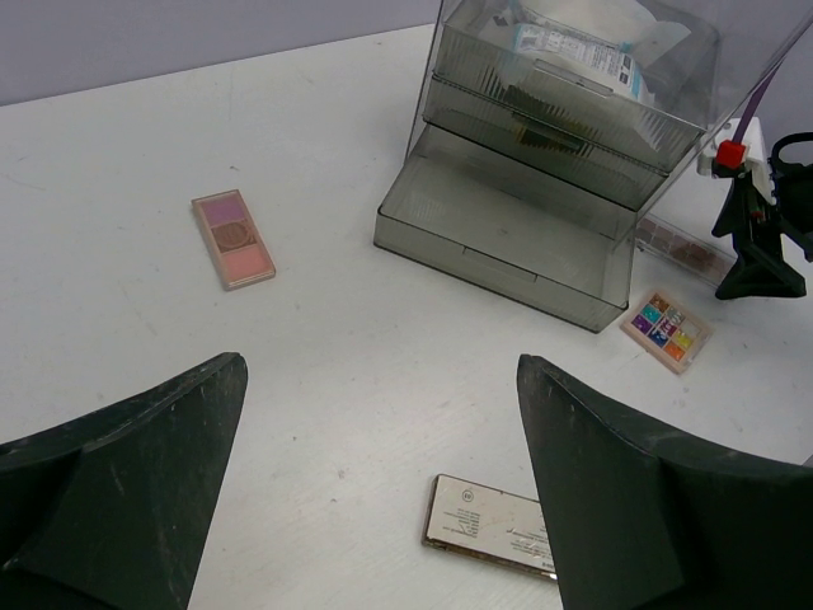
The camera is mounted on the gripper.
Would you say the multicolour palette at <666, 331> is narrower than 40mm?
(1) No
(2) Yes
1
Looking at the picture, would you say the multicolour palette at <666, 331> is left or right of the pink palette at <233, 238>?
(1) right
(2) left
1
Which horizontal direction in the frame leads the long dark compact at <489, 525> to the multicolour palette at <666, 331>?
(1) right
(2) left
1
Which is it in the photo: is the multicolour palette at <666, 331> up or down from the long dark compact at <489, 525>?
(1) up
(2) down
1
Given the multicolour palette at <666, 331>, is the pink palette at <233, 238> down or up from it in the picture?
(1) up
(2) down
1
